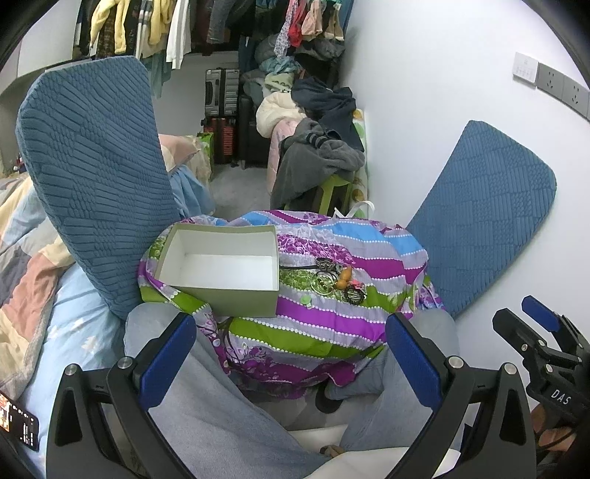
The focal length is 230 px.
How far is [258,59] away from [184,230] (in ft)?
5.738

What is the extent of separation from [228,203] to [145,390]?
58.76 inches

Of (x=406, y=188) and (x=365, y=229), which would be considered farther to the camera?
(x=406, y=188)

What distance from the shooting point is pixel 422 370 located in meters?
0.070

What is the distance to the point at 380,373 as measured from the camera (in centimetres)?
43.6

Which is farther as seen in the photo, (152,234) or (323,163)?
(323,163)

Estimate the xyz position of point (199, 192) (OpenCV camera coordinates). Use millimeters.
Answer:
(-327, -194, 755)

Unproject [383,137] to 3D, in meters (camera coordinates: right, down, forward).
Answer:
(0.452, -0.529, 0.942)

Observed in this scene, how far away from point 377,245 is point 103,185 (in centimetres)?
68.4

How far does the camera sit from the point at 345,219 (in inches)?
28.41

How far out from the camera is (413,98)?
679 mm

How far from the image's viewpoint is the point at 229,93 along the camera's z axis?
137.4cm

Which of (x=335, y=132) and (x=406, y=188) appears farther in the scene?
(x=335, y=132)

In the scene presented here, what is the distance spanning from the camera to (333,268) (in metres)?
0.586

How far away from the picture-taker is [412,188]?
76.9 centimetres

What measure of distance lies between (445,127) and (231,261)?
2.609ft

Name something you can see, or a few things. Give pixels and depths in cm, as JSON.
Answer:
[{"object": "striped floral cloth", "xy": [332, 317], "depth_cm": 48.0}]

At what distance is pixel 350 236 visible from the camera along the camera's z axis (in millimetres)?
665
